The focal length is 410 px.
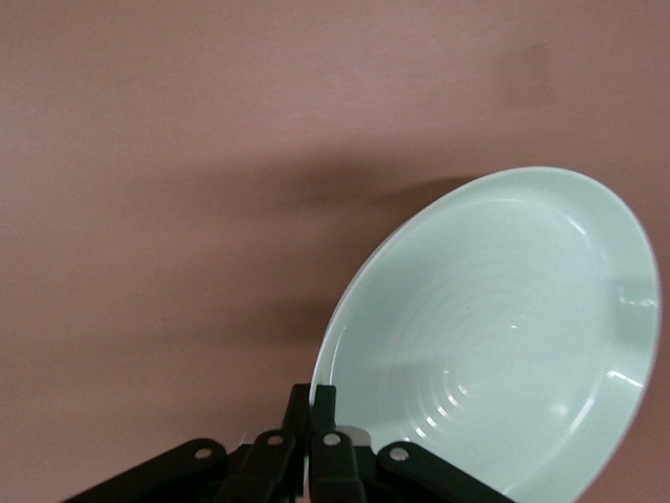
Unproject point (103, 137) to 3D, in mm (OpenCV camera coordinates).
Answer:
(-130, -65, 222)

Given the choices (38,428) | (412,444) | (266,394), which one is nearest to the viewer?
(412,444)

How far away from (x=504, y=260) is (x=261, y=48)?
0.16m

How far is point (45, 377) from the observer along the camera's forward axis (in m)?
0.28

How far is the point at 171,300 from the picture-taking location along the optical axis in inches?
9.92

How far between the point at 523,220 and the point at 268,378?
185 mm

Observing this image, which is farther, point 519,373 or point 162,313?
point 162,313

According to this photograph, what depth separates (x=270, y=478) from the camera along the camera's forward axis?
9.5 cm

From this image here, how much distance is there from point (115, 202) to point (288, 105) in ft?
0.38

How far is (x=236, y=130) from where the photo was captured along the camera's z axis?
8.55 inches

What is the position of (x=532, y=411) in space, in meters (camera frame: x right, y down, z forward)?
(0.094, 0.075, 0.196)

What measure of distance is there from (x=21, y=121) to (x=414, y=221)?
0.22 meters

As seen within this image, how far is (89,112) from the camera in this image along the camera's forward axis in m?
0.22

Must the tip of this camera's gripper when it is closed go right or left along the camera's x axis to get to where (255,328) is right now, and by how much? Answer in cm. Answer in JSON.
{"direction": "left", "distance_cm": 4.1}

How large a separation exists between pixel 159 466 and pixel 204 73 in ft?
0.60

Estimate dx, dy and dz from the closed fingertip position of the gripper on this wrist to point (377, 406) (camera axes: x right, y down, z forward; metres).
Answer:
(0.027, 0.001, 0.006)

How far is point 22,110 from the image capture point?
220 millimetres

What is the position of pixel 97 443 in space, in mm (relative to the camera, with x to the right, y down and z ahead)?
(-175, 137, 293)

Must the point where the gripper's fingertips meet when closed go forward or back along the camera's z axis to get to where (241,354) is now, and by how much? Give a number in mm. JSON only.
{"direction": "forward", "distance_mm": 98}

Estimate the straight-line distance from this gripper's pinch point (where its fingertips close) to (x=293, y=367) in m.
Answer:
0.10

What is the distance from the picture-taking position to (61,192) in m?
0.23

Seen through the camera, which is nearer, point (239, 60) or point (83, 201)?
point (239, 60)

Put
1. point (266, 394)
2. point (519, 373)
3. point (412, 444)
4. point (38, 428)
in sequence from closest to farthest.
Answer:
point (412, 444)
point (519, 373)
point (266, 394)
point (38, 428)

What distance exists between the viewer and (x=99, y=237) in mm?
241

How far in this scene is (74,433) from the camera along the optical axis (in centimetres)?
29.1

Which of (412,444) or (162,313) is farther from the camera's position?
(162,313)

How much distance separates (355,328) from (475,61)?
0.479ft
